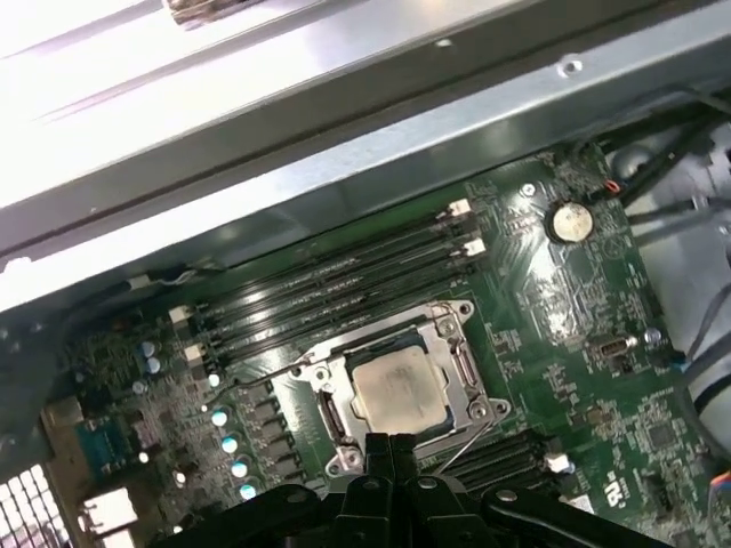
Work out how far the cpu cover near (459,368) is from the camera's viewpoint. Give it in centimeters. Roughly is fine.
23 centimeters
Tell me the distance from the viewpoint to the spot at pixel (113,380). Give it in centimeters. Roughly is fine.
24 centimeters
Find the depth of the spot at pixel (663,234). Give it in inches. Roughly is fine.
10 inches
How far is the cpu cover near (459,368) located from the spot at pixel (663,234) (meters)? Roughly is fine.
0.14 meters
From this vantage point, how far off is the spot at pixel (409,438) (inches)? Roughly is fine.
6 inches
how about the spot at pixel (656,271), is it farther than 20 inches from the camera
no
